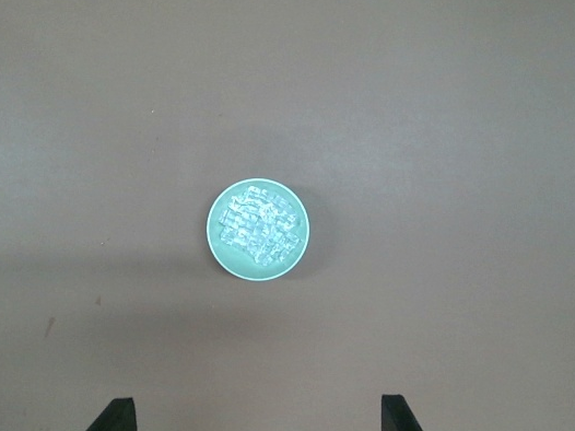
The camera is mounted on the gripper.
I want to know the distance between the gripper fingertips and the pale green bowl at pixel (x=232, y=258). (in centimetres) 42
